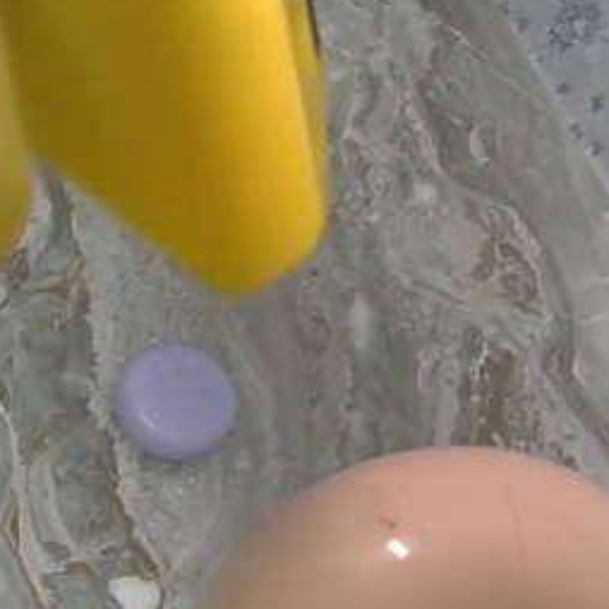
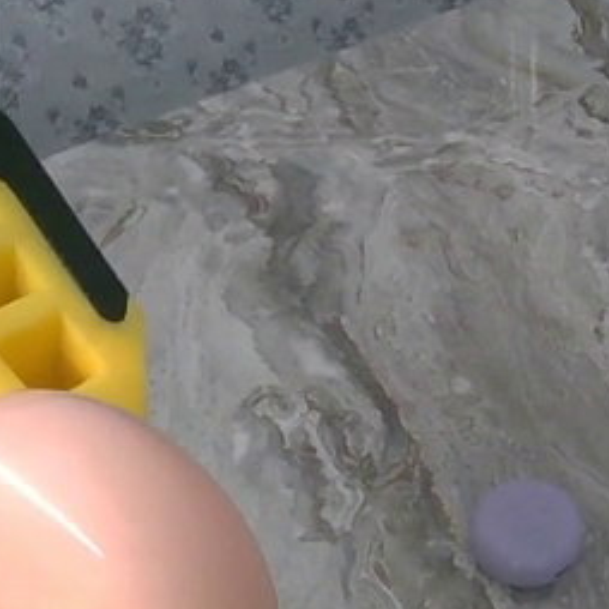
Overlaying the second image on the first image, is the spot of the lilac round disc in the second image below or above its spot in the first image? Below
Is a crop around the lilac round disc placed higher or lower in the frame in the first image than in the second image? Higher
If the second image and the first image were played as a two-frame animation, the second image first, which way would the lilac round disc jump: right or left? Left
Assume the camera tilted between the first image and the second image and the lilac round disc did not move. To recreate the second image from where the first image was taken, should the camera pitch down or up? Up
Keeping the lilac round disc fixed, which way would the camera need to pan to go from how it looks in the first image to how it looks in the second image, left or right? Left
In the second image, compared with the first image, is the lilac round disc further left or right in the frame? Right
